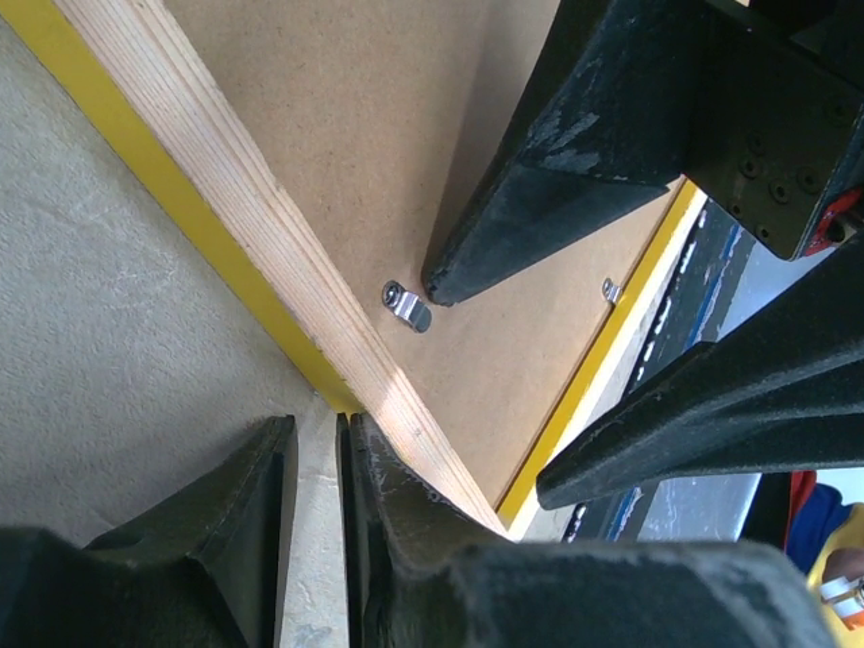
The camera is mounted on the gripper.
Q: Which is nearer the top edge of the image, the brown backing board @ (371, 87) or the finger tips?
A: the brown backing board @ (371, 87)
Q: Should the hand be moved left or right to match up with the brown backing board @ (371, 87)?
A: right
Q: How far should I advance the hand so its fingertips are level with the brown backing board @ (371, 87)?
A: roughly 0.052 meters
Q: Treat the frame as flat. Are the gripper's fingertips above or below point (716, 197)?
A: below
